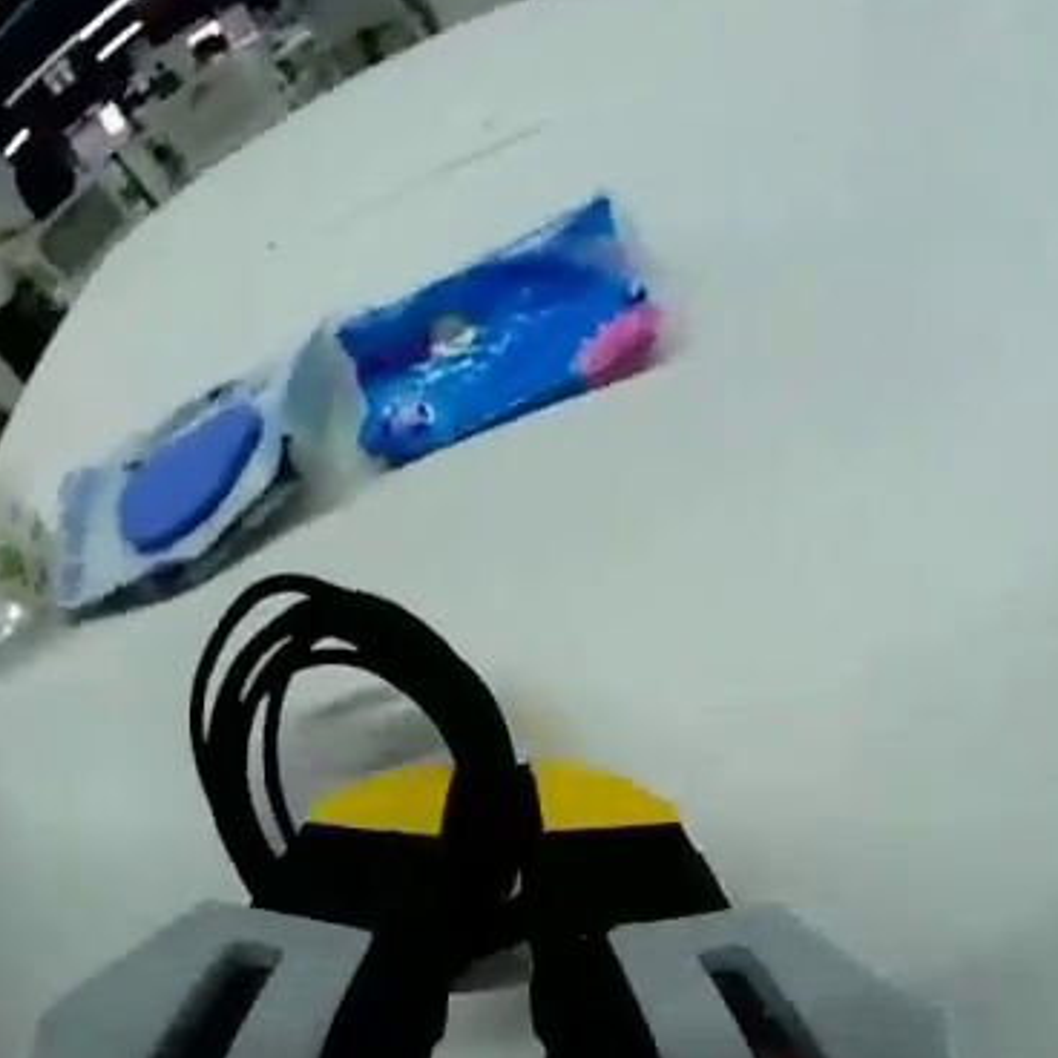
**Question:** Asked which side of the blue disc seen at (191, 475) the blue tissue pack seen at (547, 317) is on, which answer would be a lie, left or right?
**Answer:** Left.

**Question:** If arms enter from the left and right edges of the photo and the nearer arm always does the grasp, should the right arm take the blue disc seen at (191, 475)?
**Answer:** No.

